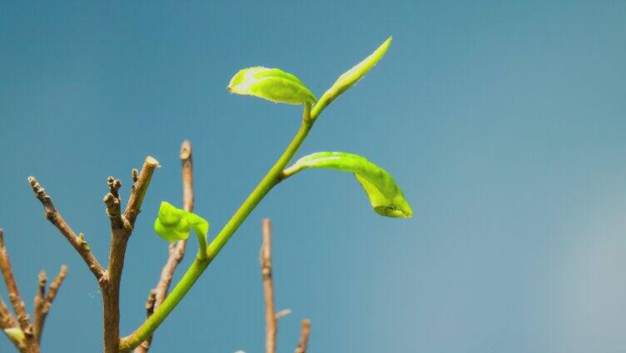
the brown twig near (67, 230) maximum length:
1.9 centimetres.
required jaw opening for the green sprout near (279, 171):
3.3 centimetres.
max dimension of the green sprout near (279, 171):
6.3 centimetres.
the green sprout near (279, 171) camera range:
15.5 centimetres.
